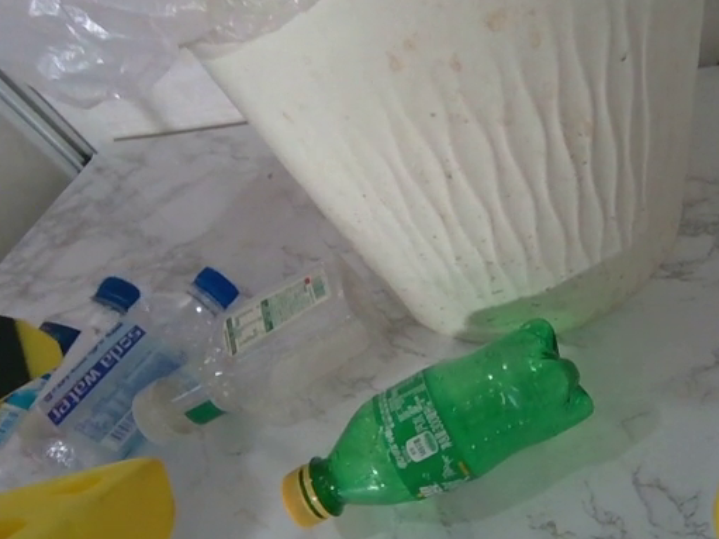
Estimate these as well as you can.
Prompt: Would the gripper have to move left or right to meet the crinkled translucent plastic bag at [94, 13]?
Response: Left

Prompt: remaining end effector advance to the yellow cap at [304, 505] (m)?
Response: 0.132 metres

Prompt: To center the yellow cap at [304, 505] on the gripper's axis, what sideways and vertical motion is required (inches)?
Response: Left 2.7 inches and down 5.7 inches

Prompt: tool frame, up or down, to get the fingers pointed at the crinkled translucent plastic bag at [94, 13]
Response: Up

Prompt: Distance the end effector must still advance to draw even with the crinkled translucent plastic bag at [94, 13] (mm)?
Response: 94 millimetres

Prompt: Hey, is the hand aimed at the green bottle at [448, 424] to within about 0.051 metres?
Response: Nope

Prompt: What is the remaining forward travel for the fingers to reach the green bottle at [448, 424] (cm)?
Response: 13.4 centimetres

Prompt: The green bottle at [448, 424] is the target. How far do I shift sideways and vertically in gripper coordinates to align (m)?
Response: Right 0.002 metres and down 0.096 metres

